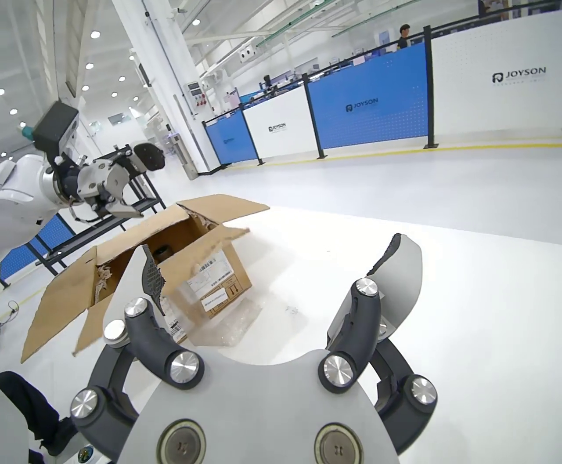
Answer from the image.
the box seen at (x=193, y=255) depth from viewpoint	0.343 meters
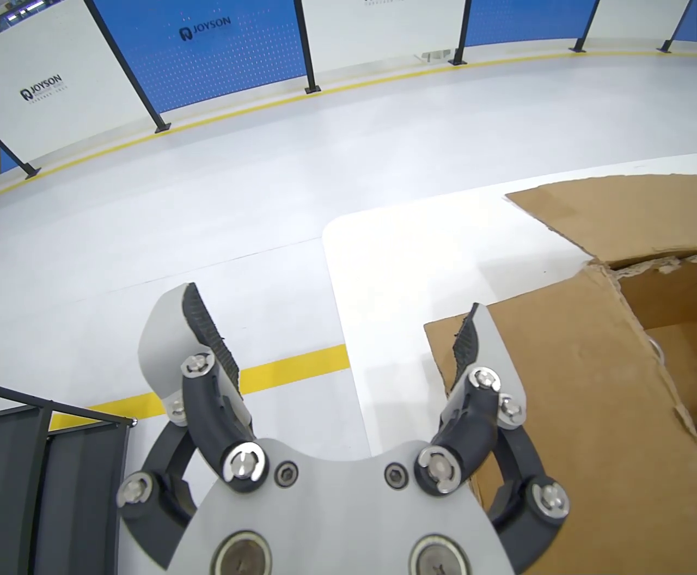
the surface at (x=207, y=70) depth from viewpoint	2.005 meters
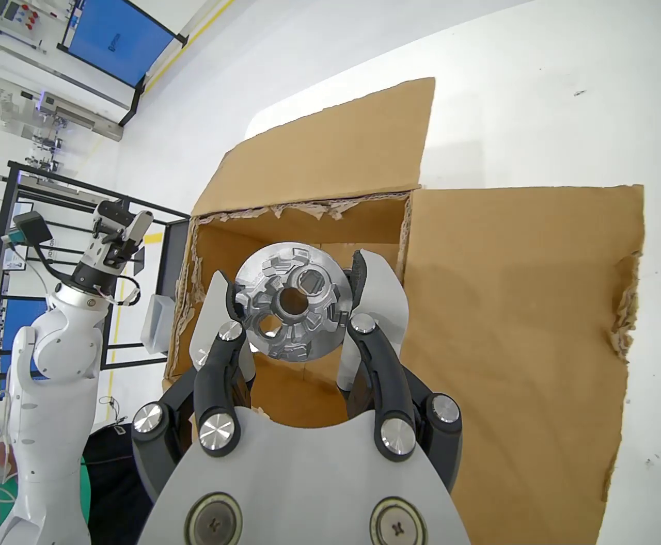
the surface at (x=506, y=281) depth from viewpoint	0.136 meters
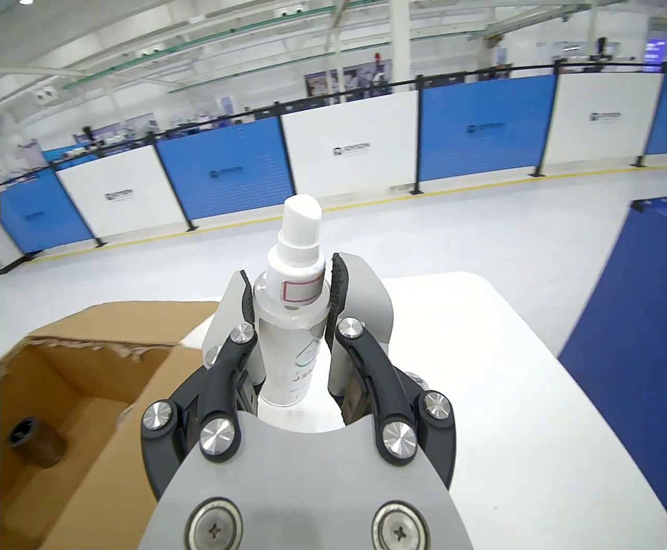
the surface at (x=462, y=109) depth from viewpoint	2.423 meters
